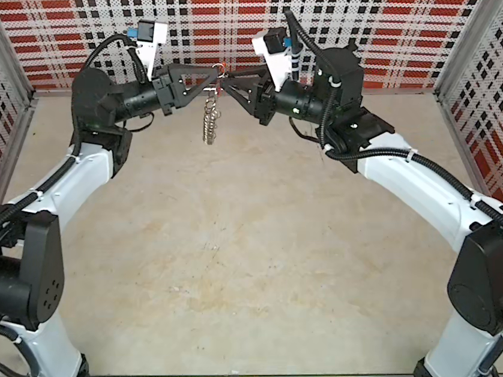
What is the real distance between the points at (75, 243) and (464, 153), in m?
1.006
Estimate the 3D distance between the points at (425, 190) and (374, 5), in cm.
69.9
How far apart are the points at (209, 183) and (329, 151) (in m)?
0.470
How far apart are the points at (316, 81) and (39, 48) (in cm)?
83.8
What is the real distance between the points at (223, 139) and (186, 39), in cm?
29.5
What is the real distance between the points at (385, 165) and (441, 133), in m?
0.685
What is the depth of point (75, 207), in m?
0.594
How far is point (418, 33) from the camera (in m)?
1.150
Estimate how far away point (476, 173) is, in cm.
111.8
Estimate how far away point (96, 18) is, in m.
1.114
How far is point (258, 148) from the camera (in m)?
1.116
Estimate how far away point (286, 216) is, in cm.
100.3
